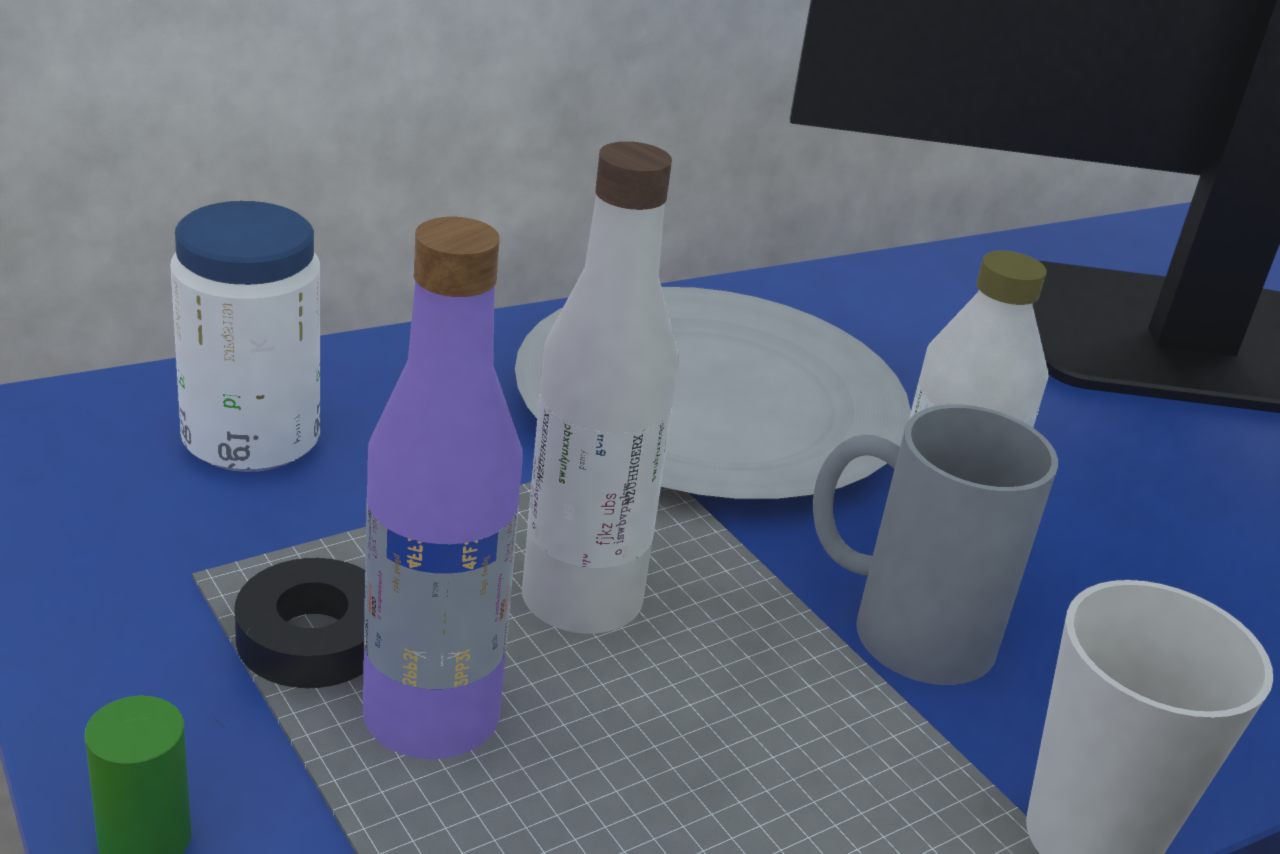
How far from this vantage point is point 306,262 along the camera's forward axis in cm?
75.3

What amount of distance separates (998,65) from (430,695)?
563 mm

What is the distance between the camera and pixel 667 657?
70.8cm

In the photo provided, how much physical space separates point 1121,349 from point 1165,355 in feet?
0.097

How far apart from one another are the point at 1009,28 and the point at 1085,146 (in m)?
0.096

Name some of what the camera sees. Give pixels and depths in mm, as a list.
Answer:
- jar (247, 334): 745 mm
- bottle (442, 511): 567 mm

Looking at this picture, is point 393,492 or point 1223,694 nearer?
point 393,492

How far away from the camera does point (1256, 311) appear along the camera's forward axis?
108.0 cm

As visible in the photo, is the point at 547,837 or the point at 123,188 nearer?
the point at 547,837

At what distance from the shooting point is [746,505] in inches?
32.43

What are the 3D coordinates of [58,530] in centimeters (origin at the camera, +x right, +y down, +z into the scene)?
(-28.5, 5.1, 73.9)

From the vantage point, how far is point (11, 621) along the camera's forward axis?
68.2 centimetres

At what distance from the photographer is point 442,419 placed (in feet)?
1.823

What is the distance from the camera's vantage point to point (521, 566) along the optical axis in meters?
0.753

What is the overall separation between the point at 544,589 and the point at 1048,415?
0.389 metres

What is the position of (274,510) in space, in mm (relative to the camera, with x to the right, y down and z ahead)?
(-187, 43, 772)

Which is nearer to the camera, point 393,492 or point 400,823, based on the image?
point 393,492

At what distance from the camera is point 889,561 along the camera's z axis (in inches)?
27.72
